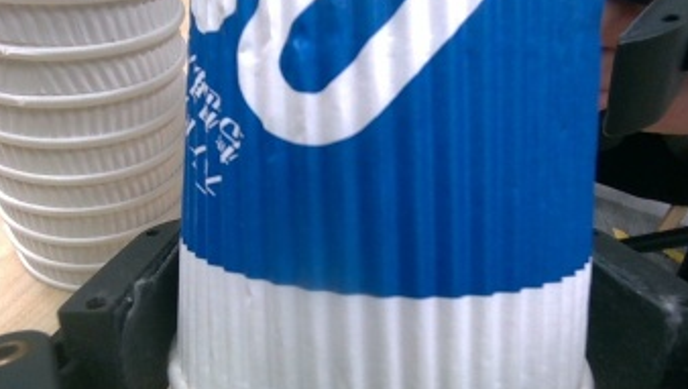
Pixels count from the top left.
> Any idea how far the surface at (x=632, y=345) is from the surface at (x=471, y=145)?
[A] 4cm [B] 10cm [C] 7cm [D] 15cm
A
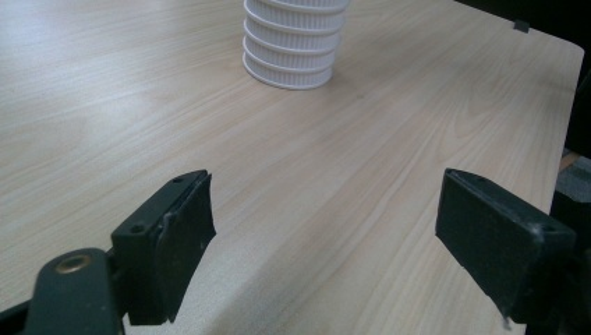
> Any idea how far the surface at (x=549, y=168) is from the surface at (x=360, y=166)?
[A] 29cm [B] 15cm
B
